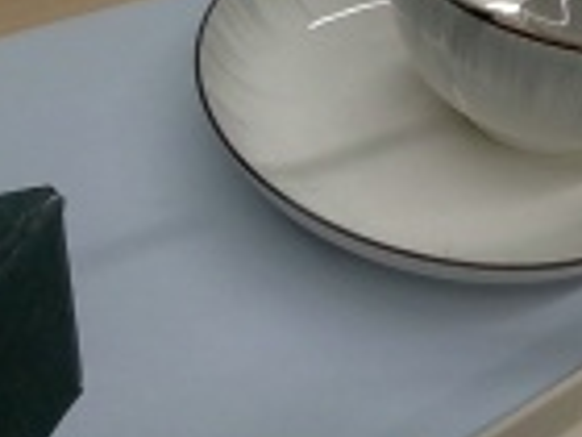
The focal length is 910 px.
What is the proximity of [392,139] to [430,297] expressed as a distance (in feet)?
0.199

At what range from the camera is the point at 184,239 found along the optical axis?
28.1cm

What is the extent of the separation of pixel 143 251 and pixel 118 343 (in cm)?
3.3

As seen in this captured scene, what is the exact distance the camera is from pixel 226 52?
0.994 feet

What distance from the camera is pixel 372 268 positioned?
0.894 feet

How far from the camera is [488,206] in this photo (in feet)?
0.919

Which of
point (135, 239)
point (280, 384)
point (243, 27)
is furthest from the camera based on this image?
point (243, 27)

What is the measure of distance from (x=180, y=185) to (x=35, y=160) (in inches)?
1.92

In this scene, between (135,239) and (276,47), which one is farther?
(276,47)

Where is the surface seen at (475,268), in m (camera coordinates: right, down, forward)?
(0.049, 0.013, 0.233)

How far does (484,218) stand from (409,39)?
2.35 inches

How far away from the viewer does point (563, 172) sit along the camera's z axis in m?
0.287

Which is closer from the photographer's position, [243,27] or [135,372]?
[135,372]

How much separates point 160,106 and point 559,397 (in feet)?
0.562

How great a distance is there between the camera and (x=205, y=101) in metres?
0.271

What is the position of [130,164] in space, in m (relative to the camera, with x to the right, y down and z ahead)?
(-0.051, -0.018, 0.303)

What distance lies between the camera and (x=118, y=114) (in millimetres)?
319

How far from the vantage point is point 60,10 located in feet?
1.296

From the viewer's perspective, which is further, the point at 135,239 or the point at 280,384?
the point at 135,239

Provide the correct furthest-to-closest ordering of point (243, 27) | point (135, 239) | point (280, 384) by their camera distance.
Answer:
point (243, 27)
point (135, 239)
point (280, 384)

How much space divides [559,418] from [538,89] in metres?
0.088

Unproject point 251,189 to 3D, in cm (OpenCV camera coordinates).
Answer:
(-1.2, -1.0, 29.5)

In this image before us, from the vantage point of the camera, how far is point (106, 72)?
13.13 inches
